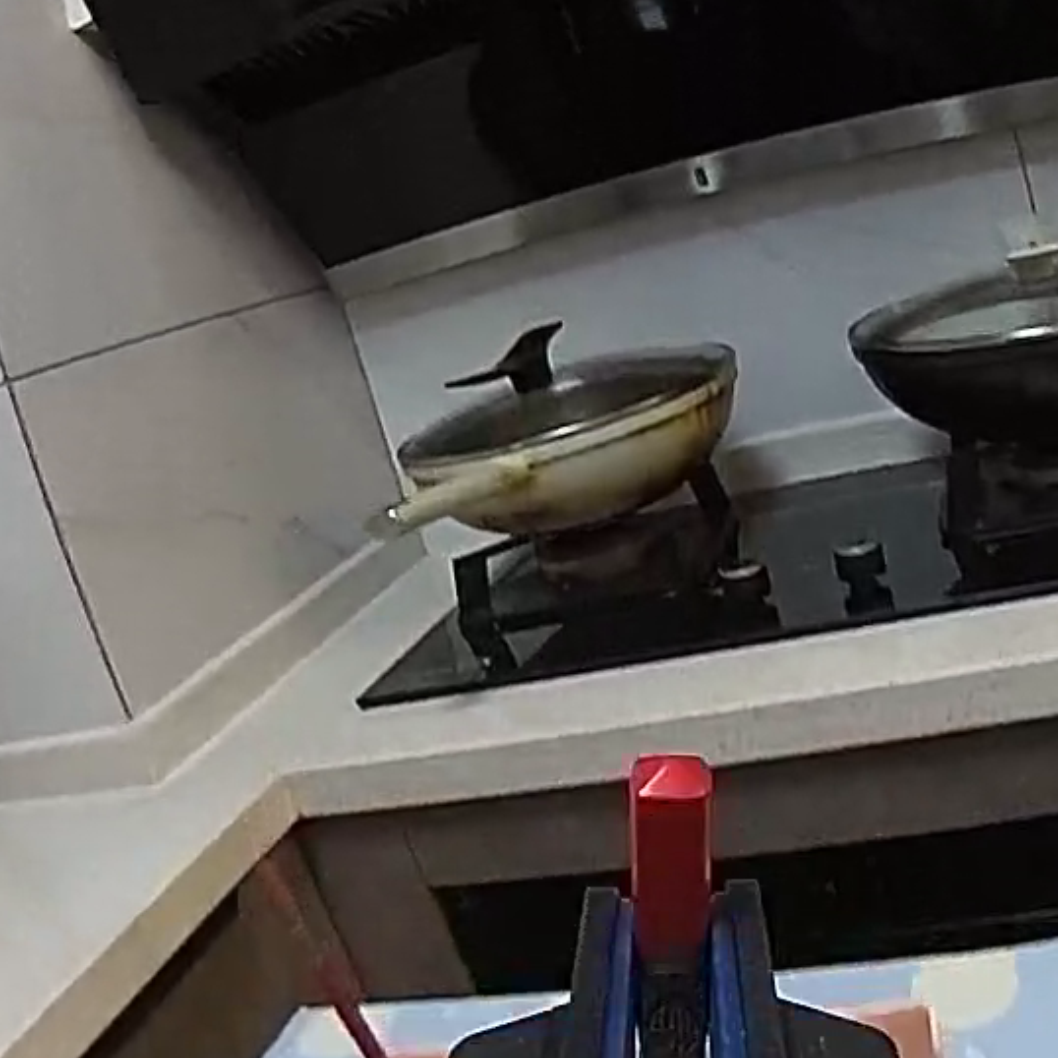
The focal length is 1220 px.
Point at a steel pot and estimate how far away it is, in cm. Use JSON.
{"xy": [596, 437], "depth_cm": 99.3}
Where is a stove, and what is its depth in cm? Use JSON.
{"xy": [575, 588], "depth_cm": 109.6}
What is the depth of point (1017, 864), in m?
0.825
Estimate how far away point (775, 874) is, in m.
0.869
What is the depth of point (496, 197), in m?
1.234
